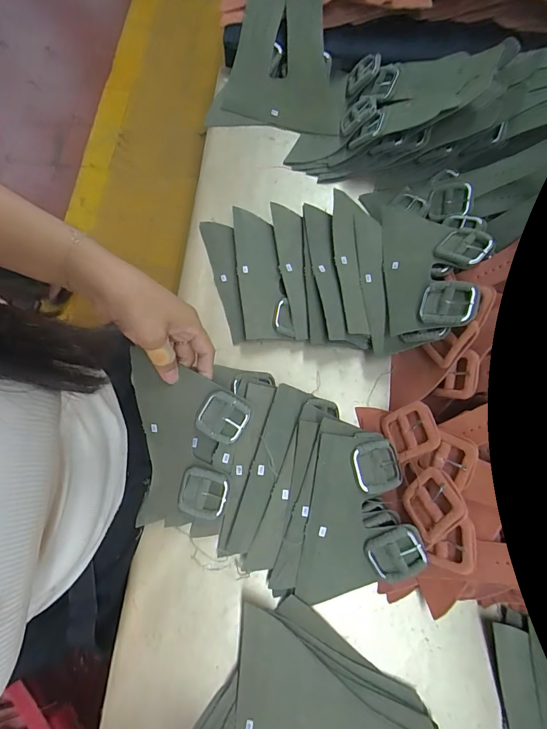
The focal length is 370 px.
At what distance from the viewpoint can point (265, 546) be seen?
33.5 centimetres

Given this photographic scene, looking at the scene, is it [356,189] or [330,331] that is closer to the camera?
[330,331]

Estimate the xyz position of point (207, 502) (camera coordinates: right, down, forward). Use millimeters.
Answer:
(-63, 131, 351)

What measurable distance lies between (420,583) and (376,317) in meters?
0.25

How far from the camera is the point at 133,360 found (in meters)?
0.35

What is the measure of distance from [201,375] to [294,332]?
11.3cm

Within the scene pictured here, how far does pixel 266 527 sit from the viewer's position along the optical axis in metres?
0.34

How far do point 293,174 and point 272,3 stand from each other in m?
0.22

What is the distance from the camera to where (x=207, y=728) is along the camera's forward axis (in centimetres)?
31.1

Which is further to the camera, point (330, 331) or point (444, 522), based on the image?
point (330, 331)

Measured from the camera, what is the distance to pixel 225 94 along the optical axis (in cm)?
50.5

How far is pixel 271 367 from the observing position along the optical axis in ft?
1.35

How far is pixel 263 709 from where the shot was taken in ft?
1.01

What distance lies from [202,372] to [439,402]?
9.42 inches

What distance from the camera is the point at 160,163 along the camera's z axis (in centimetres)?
144.0

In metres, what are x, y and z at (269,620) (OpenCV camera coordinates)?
(-0.003, 0.230, 0.331)

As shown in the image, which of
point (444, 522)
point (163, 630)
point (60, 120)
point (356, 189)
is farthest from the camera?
point (60, 120)

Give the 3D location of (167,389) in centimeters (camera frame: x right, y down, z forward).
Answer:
(-10.2, 2.4, 35.3)

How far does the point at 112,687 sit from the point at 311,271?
1.447 feet

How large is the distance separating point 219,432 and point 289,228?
0.25 m

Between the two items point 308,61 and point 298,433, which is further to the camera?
point 308,61

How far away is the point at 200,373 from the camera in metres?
0.36

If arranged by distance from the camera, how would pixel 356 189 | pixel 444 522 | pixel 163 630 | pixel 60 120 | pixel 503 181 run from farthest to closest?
pixel 60 120 > pixel 356 189 > pixel 503 181 > pixel 163 630 > pixel 444 522
